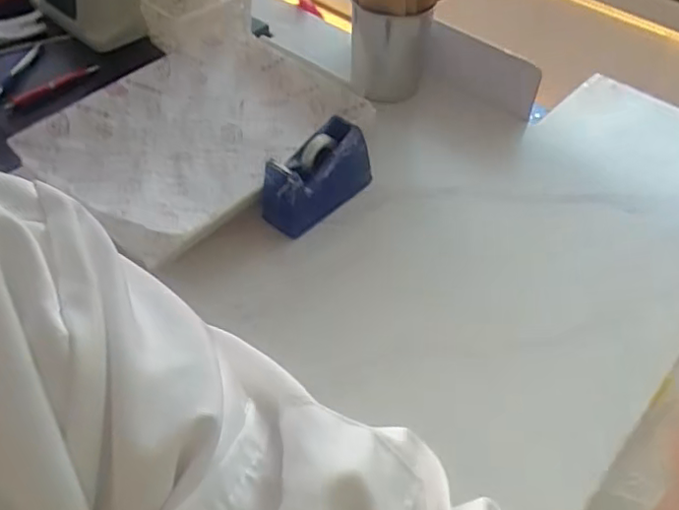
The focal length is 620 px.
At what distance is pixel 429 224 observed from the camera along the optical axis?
30.52 inches

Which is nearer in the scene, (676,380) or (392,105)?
(676,380)

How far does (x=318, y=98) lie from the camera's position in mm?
827

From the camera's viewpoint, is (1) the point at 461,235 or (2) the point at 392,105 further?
(2) the point at 392,105

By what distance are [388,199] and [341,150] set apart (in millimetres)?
92

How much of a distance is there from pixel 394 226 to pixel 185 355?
1.946 feet

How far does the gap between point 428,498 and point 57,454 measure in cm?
12.3

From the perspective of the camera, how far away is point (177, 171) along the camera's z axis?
0.73 m

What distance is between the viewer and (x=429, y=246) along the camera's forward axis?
0.79m

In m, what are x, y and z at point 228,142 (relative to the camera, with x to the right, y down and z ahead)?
(-0.138, -0.140, 0.776)

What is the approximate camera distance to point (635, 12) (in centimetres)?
171.9

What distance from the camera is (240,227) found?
71.7 cm

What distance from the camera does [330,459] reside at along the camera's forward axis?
0.643 ft

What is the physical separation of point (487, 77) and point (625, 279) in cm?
30.2

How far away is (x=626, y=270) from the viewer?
0.75m

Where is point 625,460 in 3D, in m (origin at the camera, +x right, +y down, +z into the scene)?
(0.271, 0.195, 0.591)

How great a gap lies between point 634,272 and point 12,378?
73.4cm

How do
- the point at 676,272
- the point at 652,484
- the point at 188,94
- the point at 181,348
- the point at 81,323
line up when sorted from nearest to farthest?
1. the point at 81,323
2. the point at 181,348
3. the point at 652,484
4. the point at 676,272
5. the point at 188,94

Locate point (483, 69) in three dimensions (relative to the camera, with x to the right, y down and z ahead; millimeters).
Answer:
(183, -235, 789)

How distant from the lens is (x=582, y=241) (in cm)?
75.9

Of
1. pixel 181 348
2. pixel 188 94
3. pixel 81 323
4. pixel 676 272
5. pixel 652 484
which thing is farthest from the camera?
pixel 188 94

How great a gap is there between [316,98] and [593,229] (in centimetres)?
38.9

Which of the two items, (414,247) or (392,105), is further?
(392,105)
